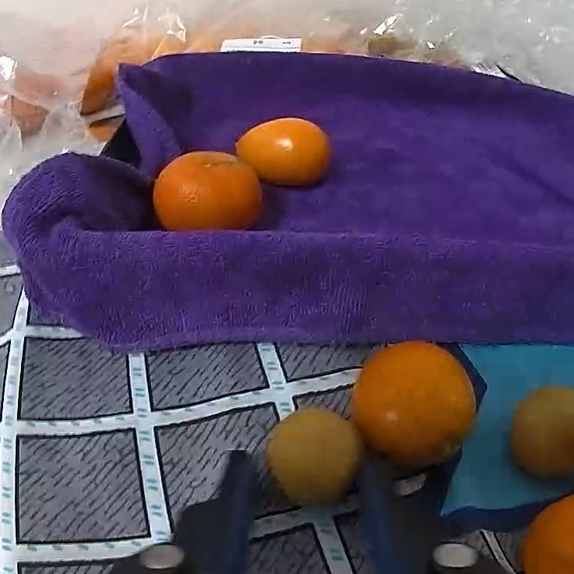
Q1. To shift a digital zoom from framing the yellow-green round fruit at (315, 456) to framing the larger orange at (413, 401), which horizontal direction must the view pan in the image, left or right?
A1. right

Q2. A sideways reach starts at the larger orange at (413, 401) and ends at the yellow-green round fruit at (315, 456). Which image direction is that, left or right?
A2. left

